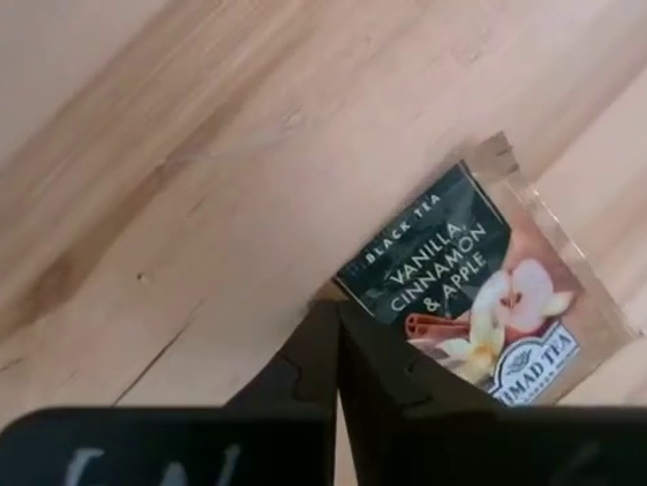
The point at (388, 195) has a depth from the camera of 4.1 in.
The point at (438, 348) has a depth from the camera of 4.5 in.
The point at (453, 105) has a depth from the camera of 4.1 in.
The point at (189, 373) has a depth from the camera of 3.8 in.
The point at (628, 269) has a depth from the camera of 5.3 in.
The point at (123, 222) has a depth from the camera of 3.4 in.
